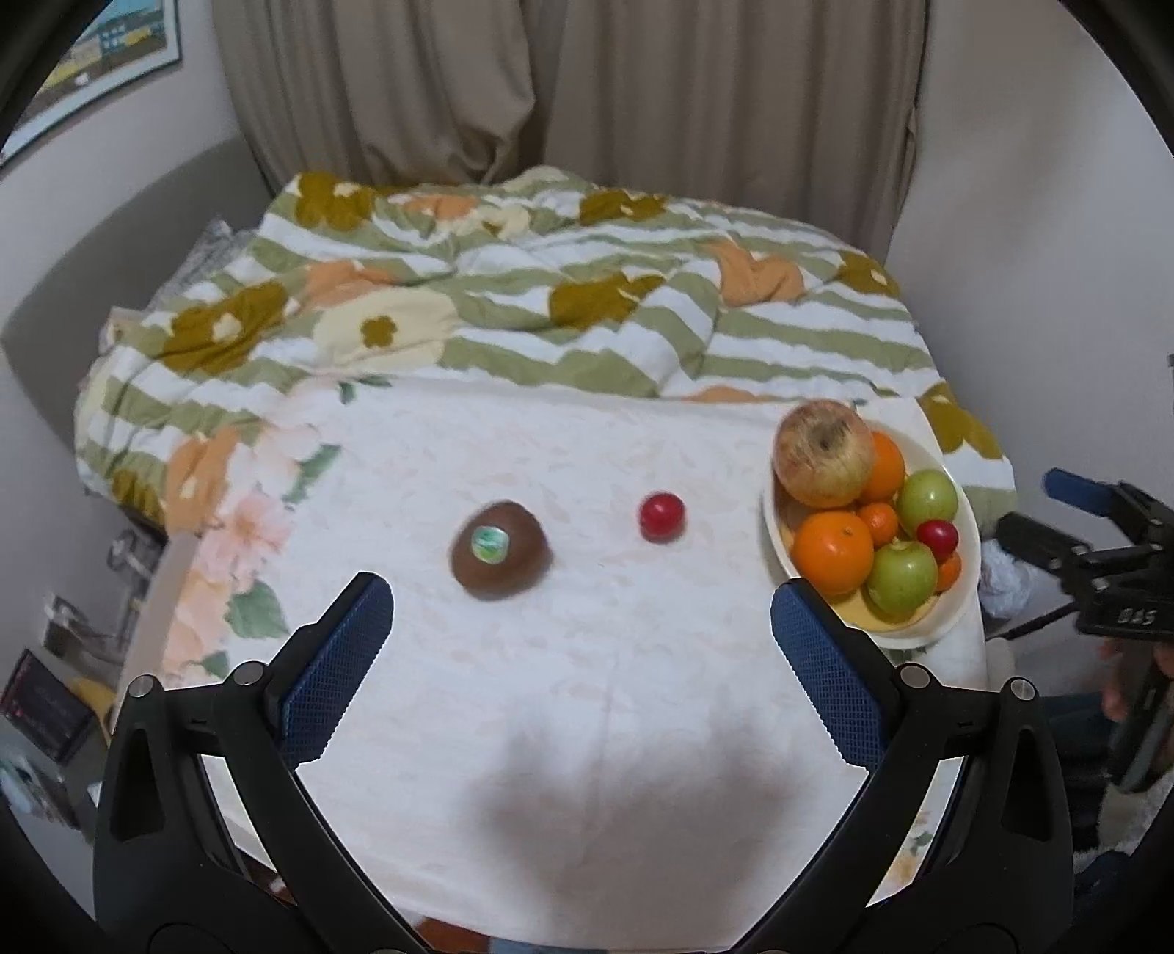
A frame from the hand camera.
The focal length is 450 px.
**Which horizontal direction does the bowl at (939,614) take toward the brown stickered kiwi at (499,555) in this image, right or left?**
left

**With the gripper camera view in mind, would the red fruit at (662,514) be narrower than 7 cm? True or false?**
true

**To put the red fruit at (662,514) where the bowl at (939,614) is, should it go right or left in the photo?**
right

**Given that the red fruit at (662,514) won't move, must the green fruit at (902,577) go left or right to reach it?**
left

